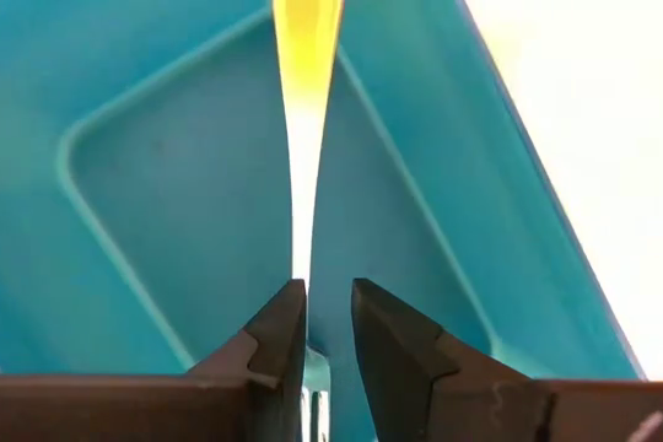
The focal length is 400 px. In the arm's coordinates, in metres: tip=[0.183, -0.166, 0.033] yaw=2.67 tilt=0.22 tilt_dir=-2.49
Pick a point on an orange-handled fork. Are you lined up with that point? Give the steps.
Orange-handled fork: at (305, 111)
Going straight down, the gripper lands at: (306, 259)
Gap right in the image ≈ -0.006 m
Gap up in the image ≈ 0.049 m
Image right, in the arm's axes = (cos(yaw), sin(yaw)) = (cos(2.67), sin(2.67)) = (-0.891, 0.454)
Image up, in the arm's axes = (-sin(yaw), cos(yaw)) = (-0.454, -0.891)
Move = gap right × image right + gap up × image up = -0.006 × (-0.891, 0.454) + 0.049 × (-0.454, -0.891) = (-0.017, -0.046) m
Goal = tip + move = (0.183, -0.166) + (-0.017, -0.046) = (0.166, -0.212) m
Distance to move = √((-0.017)² + (-0.046)²) = 0.049 m
Lined up (within 0.02 m)? 0.049 ≥ 0.02, so no
